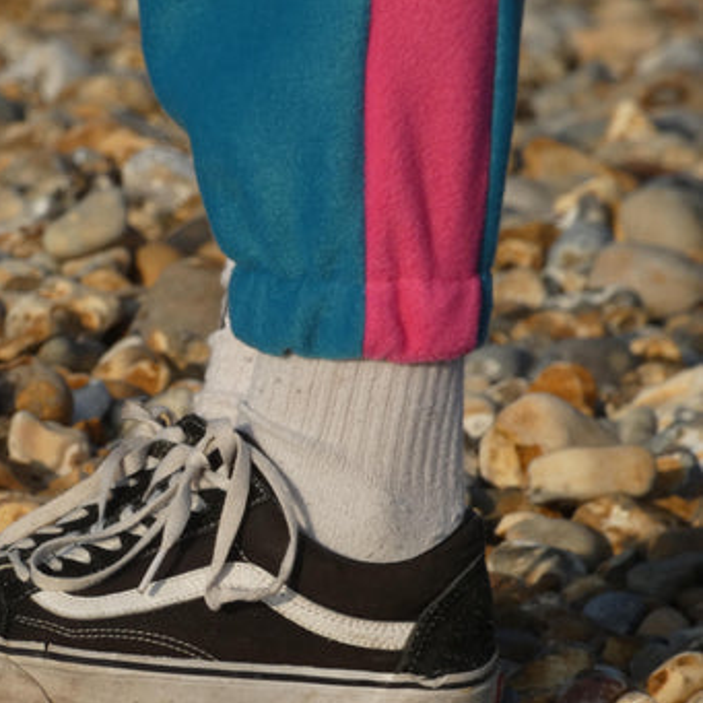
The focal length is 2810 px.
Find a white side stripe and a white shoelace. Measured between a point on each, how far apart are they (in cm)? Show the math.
White side stripe: pixel (236, 584), depth ≈ 102.7 cm
White shoelace: pixel (151, 512), depth ≈ 104.0 cm
Offset in the image plane ≈ 4.1 cm
Depth offset = 104.0 - 102.7 = 1.3 cm
Straight-line distance = √(offset in the image plane² + depth offset²) = √(4.1² + 1.3²) = 4.3 cm
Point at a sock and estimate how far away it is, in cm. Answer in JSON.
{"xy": [351, 442], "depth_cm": 102.1}
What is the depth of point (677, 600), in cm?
117.6
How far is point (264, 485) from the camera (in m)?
1.025
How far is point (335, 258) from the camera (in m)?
0.956
